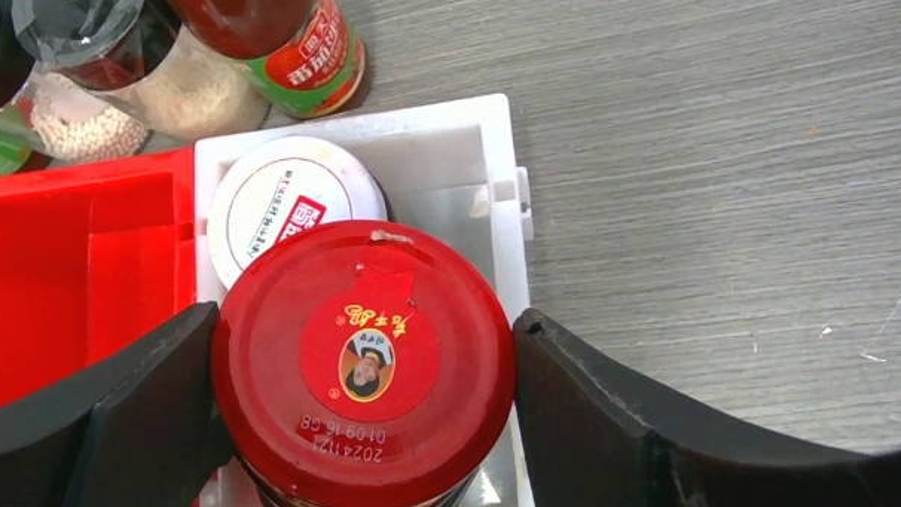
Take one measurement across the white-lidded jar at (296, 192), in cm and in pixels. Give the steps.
Real span ≈ 5.8 cm
Endpoints: (207, 232), (362, 163)
Span in the image = √((362 - 207)² + (232 - 163)²) = 170 px
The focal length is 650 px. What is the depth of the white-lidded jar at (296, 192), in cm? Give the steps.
Depth = focal length × real span / span in the image = 650 × 5.8 / 170 = 22.2 cm
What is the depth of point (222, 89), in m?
0.292
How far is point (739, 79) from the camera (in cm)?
27.4
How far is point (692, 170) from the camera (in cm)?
27.4
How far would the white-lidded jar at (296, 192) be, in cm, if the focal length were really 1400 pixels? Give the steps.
Depth = focal length × real span / span in the image = 1400 × 5.8 / 170 = 47.8 cm
